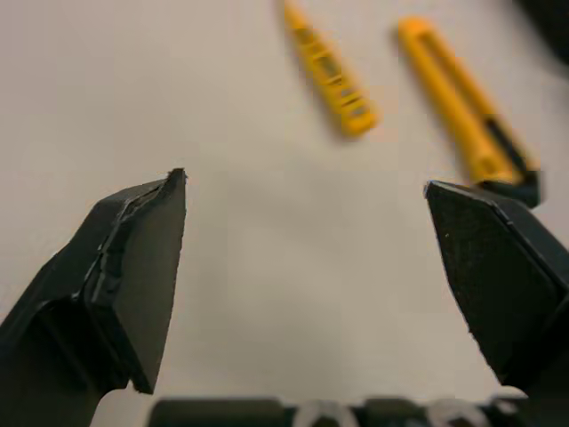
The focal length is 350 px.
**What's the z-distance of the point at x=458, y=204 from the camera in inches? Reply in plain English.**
The point at x=458, y=204 appears at a camera distance of 3.3 inches.

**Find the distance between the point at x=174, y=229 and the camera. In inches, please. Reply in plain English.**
The point at x=174, y=229 lies at roughly 3.5 inches from the camera.

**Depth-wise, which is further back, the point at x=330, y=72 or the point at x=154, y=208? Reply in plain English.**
For the point at x=330, y=72 versus the point at x=154, y=208, the deeper object is the point at x=330, y=72.

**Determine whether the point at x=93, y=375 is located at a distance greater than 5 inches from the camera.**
no

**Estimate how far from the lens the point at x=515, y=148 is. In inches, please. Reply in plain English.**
The depth of the point at x=515, y=148 is 7.5 inches.

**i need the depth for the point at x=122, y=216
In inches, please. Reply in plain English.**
The camera depth at the point at x=122, y=216 is 2.6 inches.

